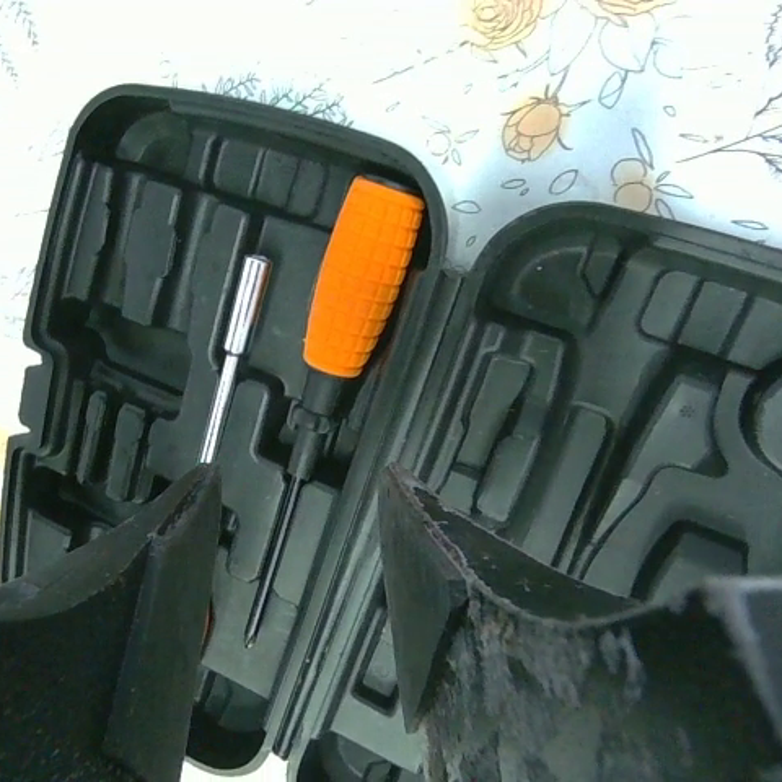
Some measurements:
Operator: In this image, should the gripper shift left or right to narrow the gap between itself and the tool case at x=600, y=391?
Robot: Right
Operator: Is the axis the gripper points along more than 50 mm away from the orange-handled driver at x=380, y=215? (Y/N)
Robot: N
Operator: which way does the orange-handled driver at x=380, y=215 move in the image to get to the tool case at x=600, y=391, up or down?
Robot: Down
Operator: Is 200 mm forward too far, in the sense that the gripper's fingertips would go past the orange-handled driver at x=380, y=215? (Y/N)
Robot: Y
